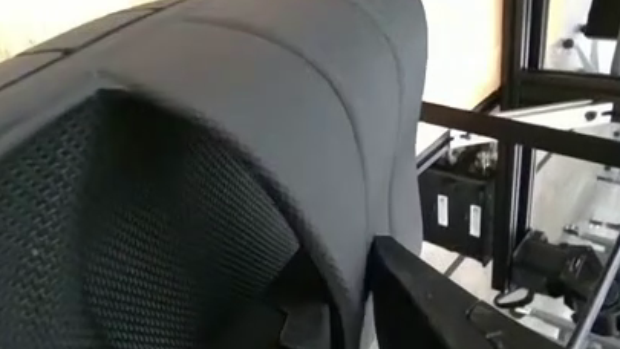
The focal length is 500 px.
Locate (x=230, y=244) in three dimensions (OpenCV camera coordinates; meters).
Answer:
(-0.021, 0.019, 0.133)

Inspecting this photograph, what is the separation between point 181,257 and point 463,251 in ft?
1.889

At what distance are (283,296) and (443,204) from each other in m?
0.582

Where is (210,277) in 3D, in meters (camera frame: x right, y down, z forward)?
(-0.027, 0.028, 0.133)

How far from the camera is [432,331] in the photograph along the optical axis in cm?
6.7

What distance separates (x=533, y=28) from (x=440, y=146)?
0.590 ft

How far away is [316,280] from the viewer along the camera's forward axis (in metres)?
0.082

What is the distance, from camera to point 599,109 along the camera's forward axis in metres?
0.468

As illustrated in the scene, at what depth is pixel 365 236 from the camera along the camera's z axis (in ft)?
0.313

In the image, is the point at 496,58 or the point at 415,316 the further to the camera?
the point at 496,58

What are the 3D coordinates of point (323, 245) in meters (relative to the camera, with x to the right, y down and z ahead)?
(0.002, 0.011, 0.081)

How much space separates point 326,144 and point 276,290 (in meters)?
0.029

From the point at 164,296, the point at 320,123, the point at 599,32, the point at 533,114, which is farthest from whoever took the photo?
the point at 599,32

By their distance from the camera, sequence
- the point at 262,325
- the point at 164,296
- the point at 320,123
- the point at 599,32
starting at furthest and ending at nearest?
the point at 599,32
the point at 164,296
the point at 320,123
the point at 262,325

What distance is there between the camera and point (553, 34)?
549mm

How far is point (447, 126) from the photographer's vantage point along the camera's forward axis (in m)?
0.226

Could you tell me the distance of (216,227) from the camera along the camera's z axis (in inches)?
5.18

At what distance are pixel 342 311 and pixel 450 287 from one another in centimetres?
1.8

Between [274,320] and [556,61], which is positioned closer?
[274,320]

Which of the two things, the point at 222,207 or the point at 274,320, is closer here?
the point at 274,320

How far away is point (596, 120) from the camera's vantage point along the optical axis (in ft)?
1.552

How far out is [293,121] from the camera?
0.088m

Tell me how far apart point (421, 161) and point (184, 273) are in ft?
1.083
